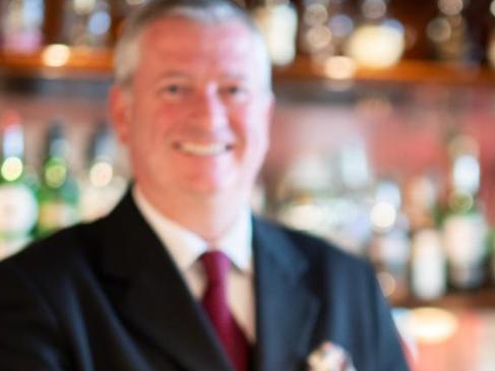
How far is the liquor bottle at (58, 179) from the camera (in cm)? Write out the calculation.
Edge pixels: (57, 122), (56, 231)
Physical size ≈ 23.4 cm
Apparent size = √((57 − 56)² + (231 − 122)²) = 109 px
Focal length ≈ 1460 px
Distance = focal length × physical size ÷ apparent size = 1460 × 23.4 ÷ 109 = 313.4 cm
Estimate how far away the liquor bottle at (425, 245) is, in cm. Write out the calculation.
Edge pixels: (421, 174), (429, 301)
Physical size ≈ 28.3 cm
Apparent size = √((429 − 421)² + (301 − 174)²) = 127 px
Distance = focal length × physical size ÷ apparent size = 1460 × 28.3 ÷ 127 = 325.3 cm
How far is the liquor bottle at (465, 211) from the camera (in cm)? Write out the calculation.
Edge pixels: (458, 134), (469, 290)
Physical size ≈ 35.0 cm
Apparent size = √((469 − 458)² + (290 − 134)²) = 156 px
Distance = focal length × physical size ÷ apparent size = 1460 × 35.0 ÷ 156 = 327.6 cm
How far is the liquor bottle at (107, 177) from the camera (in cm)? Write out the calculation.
Edge pixels: (107, 125), (91, 220)
Physical size ≈ 20.9 cm
Apparent size = √((107 − 91)² + (220 − 125)²) = 96 px
Distance = focal length × physical size ÷ apparent size = 1460 × 20.9 ÷ 96 = 317.9 cm
